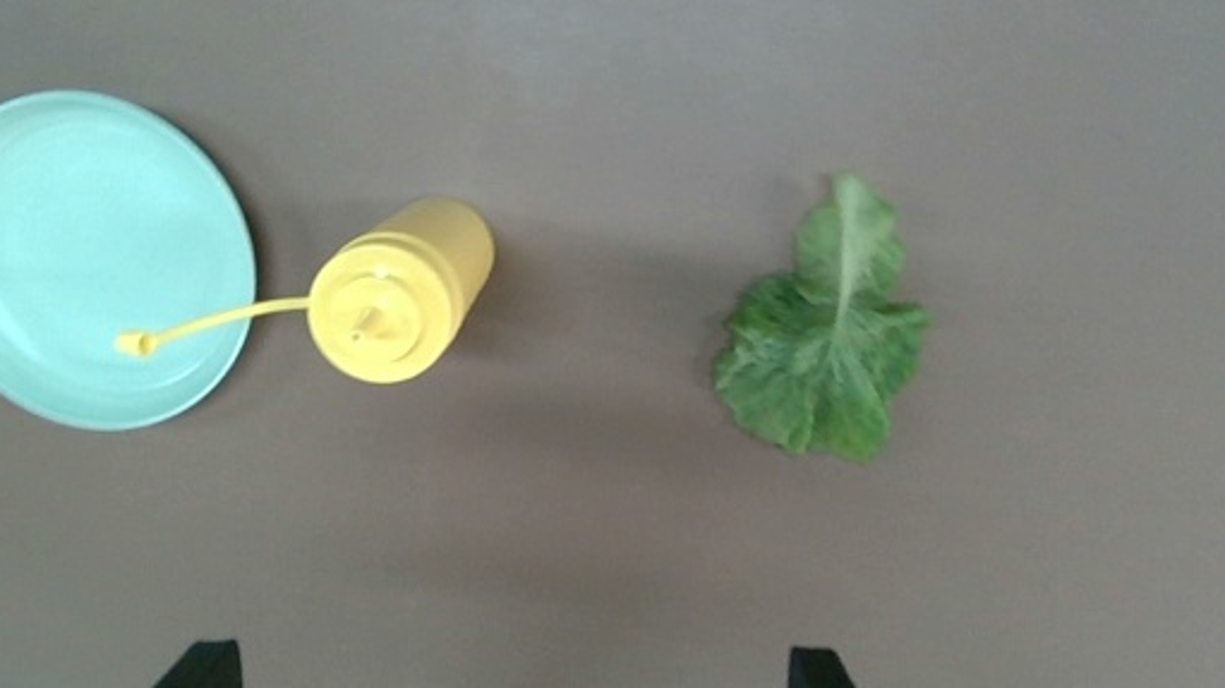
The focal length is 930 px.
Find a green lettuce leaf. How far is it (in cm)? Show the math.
Pixel: (811, 370)
Edges: (781, 446), (879, 198)
Span in the image = √((879 - 781)² + (446 - 198)²) = 267 px
Real span ≈ 15.8 cm
Distance from the camera = focal length · real span / span in the image = 930 · 15.8 / 267 = 55.0 cm
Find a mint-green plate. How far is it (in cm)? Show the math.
Pixel: (77, 219)
Edges: (87, 94), (87, 427)
Span in the image = 427 - 94 = 333 px
Real span ≈ 19.9 cm
Distance from the camera = focal length · real span / span in the image = 930 · 19.9 / 333 = 55.6 cm
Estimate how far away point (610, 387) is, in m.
0.569
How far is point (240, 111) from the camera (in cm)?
53.6
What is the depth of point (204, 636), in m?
0.626
